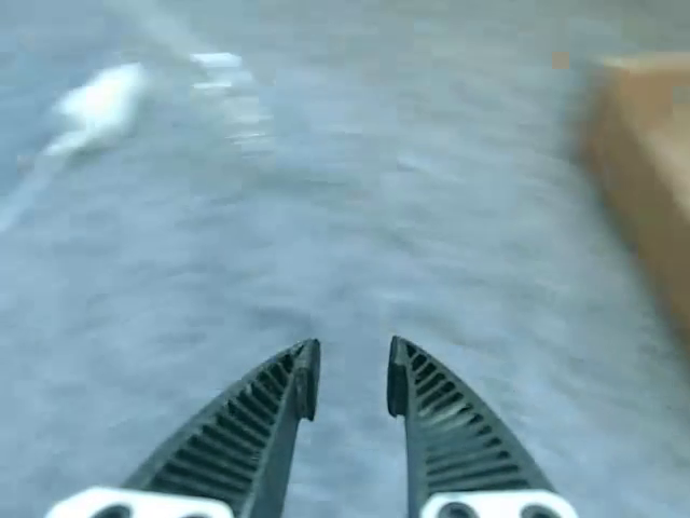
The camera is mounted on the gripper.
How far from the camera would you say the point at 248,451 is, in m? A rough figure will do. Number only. 0.09
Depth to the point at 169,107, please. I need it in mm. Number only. 239
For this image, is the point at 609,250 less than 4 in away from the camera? nope
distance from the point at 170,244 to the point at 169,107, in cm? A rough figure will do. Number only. 8
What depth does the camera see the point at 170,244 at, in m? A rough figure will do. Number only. 0.20
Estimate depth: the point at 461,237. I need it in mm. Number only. 207
